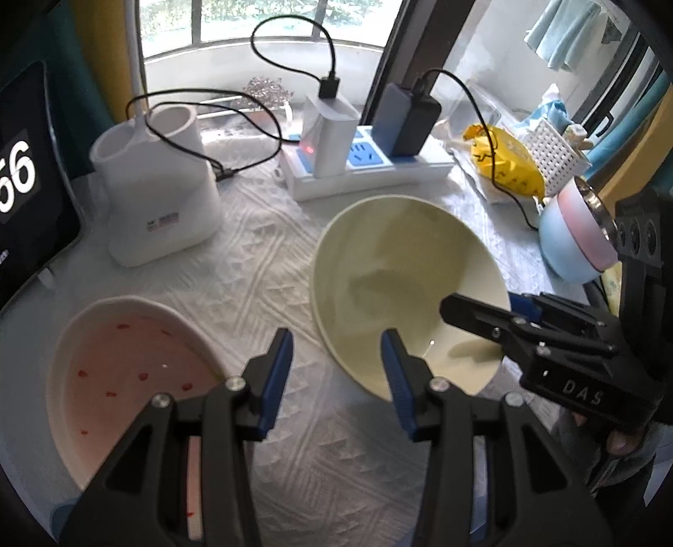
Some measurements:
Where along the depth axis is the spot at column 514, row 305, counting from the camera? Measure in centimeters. 13.7 cm.
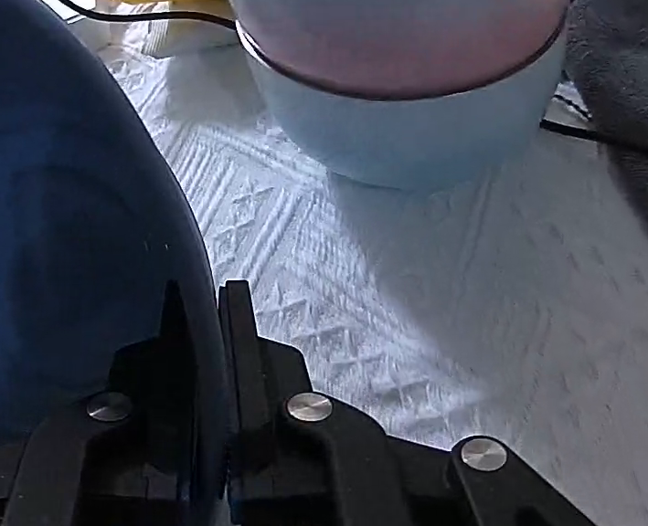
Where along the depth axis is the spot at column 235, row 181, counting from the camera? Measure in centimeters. 22.6 cm.
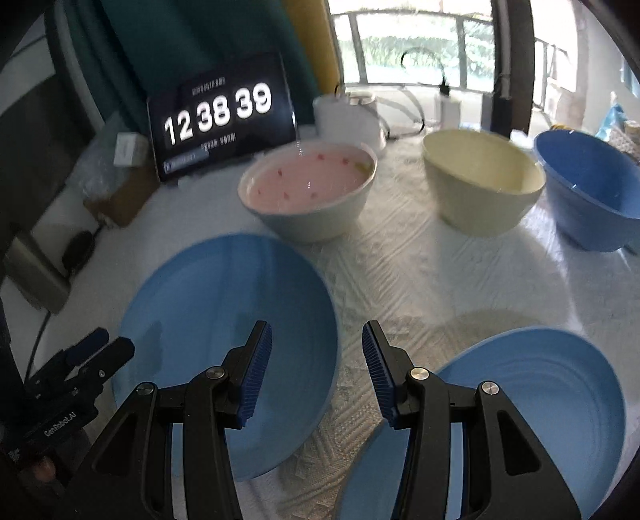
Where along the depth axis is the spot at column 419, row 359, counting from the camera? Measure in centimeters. 13.8 cm.
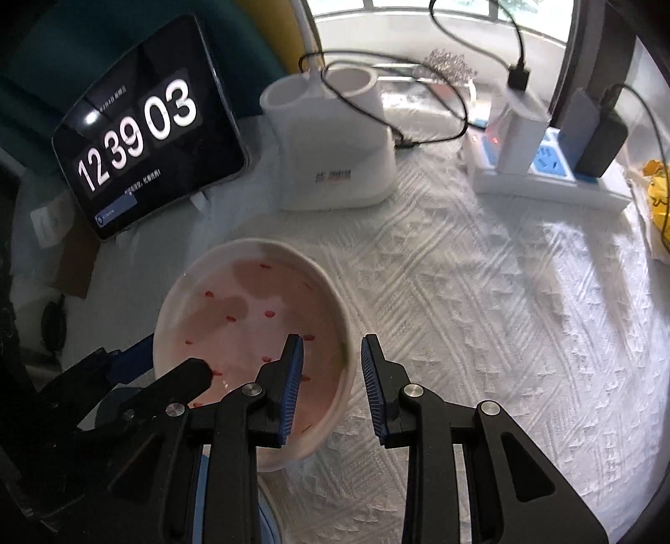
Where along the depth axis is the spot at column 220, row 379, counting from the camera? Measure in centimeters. 14.6 cm.
